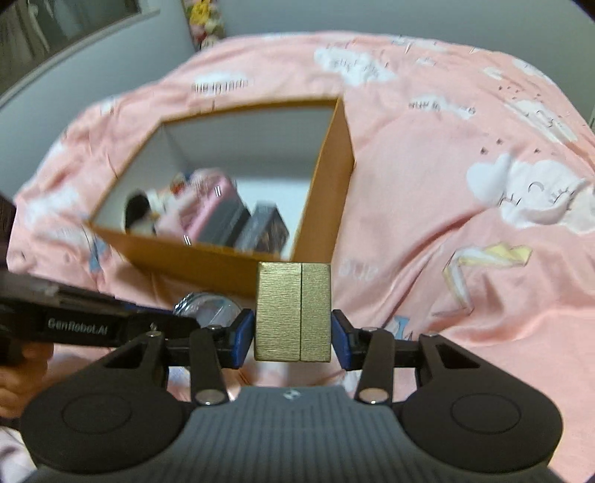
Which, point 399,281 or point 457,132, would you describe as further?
point 457,132

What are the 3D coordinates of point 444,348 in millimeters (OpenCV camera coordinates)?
(49, 32, 76)

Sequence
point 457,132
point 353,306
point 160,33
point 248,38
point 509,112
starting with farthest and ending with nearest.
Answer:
point 160,33 → point 248,38 → point 509,112 → point 457,132 → point 353,306

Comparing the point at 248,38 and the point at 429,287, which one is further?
the point at 248,38

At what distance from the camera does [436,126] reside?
14.62 inches

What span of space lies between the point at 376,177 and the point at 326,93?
32.8cm

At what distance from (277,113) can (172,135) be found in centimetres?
19.7

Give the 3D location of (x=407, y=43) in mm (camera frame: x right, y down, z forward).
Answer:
(448, -796, 792)

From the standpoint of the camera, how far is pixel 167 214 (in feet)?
0.955

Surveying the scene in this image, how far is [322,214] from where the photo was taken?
248 mm

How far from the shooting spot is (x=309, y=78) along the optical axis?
58.2cm

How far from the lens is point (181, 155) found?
439mm

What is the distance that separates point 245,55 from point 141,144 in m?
0.517

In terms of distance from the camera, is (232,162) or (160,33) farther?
(160,33)

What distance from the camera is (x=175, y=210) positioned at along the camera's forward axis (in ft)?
0.967

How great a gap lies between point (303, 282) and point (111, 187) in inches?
13.27

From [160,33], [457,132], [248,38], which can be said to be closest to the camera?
[457,132]

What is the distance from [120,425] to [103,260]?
0.427 meters

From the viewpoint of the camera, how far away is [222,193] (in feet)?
0.989

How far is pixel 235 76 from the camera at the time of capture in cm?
61.8

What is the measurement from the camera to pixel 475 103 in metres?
0.494

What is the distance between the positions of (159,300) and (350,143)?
313 mm

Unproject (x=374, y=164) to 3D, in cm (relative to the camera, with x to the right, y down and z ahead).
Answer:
(10.9, -11.2, 34.8)
